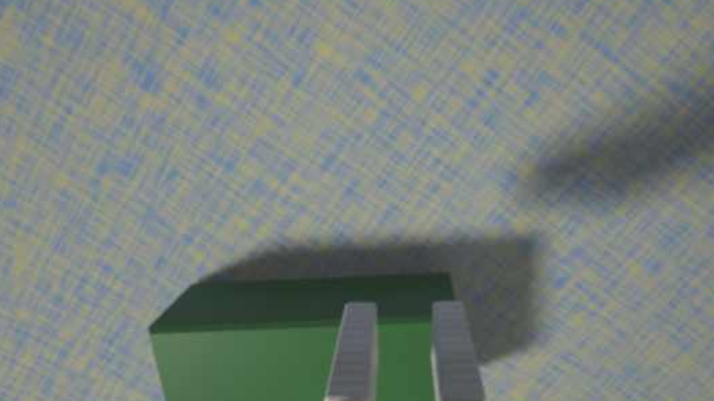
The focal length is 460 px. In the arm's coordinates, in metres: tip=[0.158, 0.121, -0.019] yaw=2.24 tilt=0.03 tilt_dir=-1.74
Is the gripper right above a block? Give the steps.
Block: pixel (283, 356)
Where the gripper would land: (406, 253)
Offset right in the image: about -0.036 m
Offset up in the image: about -0.019 m
Image right, in the arm's axes = (cos(yaw), sin(yaw)) = (cos(2.24), sin(2.24)) = (-0.620, 0.784)
Image up, in the arm's axes = (-sin(yaw), cos(yaw)) = (-0.784, -0.620)
Move = offset right * image right + offset up * image up = -0.036 * (-0.620, 0.784) + (-0.019) * (-0.784, -0.620) = (0.037, -0.016) m
New position = tip + move = (0.158, 0.121) + (0.037, -0.016) = (0.195, 0.105) m
Length of the move = sqrt(0.037^2 + (-0.016)^2) = 0.040 m
Lined up (within 0.02 m)? 0.040 >= 0.02, so no
